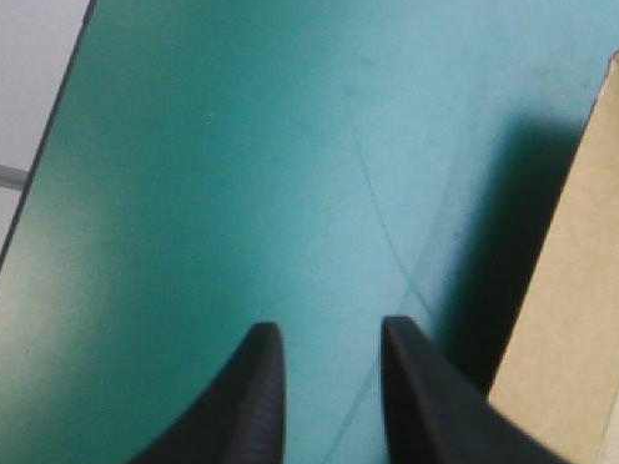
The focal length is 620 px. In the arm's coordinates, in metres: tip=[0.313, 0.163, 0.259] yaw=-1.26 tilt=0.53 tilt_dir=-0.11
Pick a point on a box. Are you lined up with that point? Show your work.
Box: pixel (614, 372)
Going straight down, the gripper lands at: (242, 312)
Offset right in the picture ≈ 0.192 m
Offset up in the picture ≈ -0.037 m
Picture right, in the arm's axes = (cos(yaw), sin(yaw)) = (cos(-1.26), sin(-1.26)) = (0.306, -0.952)
Picture up, in the arm's axes = (-sin(yaw), cos(yaw)) = (0.952, 0.306)
Move = offset right × picture right + offset up × picture up = 0.192 × (0.306, -0.952) + (-0.037) × (0.952, 0.306) = (0.024, -0.194) m
New position = tip + move = (0.313, 0.163) + (0.024, -0.194) = (0.337, -0.031) m
Distance to move = √(0.024² + (-0.194)²) = 0.195 m
Lined up (within 0.02 m)? 0.195 ≥ 0.02, so no
